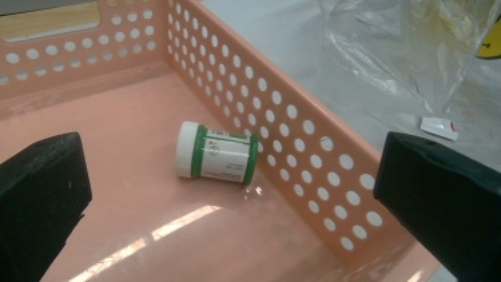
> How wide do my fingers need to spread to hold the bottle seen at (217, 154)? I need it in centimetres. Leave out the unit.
3.3
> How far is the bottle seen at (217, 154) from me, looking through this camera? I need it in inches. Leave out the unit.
7.8
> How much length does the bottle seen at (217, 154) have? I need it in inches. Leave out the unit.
2.2
